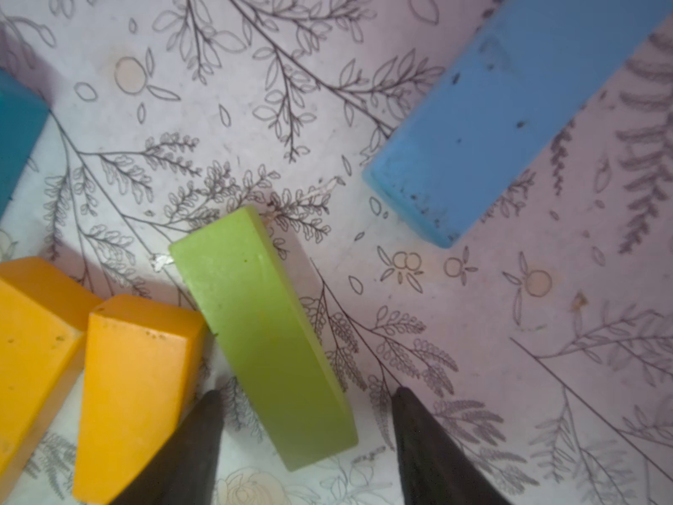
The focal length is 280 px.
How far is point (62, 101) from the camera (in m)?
0.081
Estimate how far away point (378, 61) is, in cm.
7.8
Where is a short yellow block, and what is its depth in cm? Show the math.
Pixel: (133, 393)
Edges: (82, 393), (182, 415)
Apparent span = sqrt((182 - 82)**2 + (415 - 393)**2) = 102 px
Real span ~ 2.9 cm
Distance from the camera = focal length * real span / apparent span = 280 * 2.9 / 102 = 8.0 cm
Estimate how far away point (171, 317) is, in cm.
8.5
